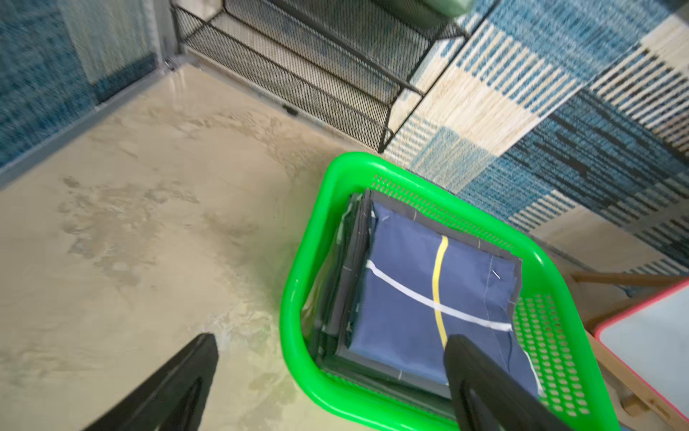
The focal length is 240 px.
Compute the lateral displacement of the green basket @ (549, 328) from the center of the fingertips. (in centimeters) Use signs: + is right.

29.2

